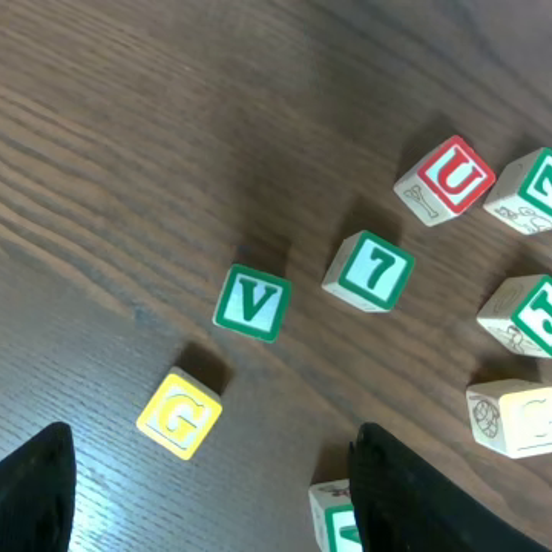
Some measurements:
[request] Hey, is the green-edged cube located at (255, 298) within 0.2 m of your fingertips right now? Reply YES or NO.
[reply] YES.
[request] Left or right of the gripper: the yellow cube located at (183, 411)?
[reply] Left.
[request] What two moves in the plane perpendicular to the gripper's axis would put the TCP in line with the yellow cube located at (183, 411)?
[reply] Left by 0.011 m, then down by 0.084 m.
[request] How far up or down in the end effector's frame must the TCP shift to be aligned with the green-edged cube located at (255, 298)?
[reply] Down by 0.040 m.
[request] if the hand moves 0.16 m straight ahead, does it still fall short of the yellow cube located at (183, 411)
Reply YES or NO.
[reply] NO.
